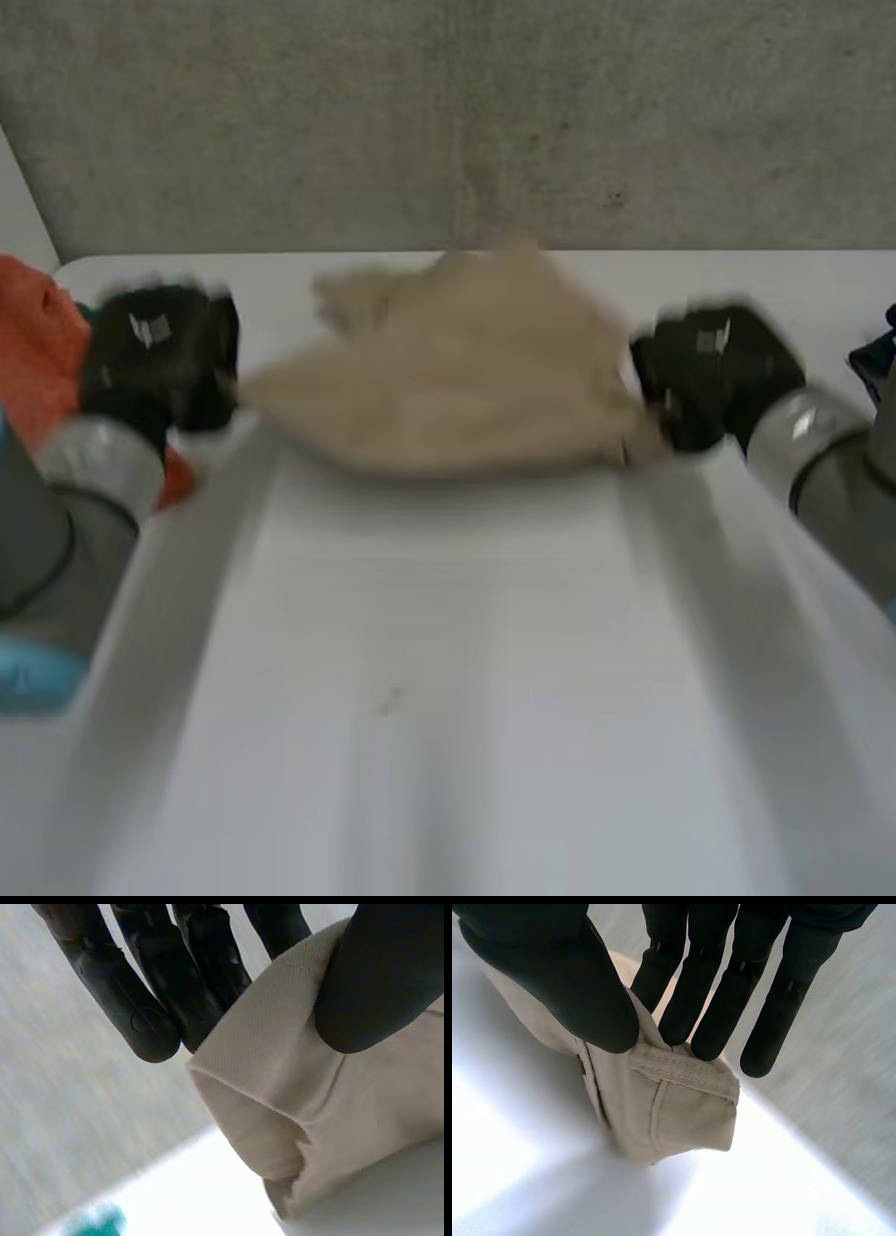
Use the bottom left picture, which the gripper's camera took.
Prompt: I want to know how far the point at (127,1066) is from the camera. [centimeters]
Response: 61 cm

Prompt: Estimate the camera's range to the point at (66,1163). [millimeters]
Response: 612 mm

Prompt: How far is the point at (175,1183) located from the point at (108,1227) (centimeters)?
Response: 11 cm

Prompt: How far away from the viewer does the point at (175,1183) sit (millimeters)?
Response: 521 mm

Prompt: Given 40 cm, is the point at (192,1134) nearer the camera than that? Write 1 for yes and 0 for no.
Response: 0

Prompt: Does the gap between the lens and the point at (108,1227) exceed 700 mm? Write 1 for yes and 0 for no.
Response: 0

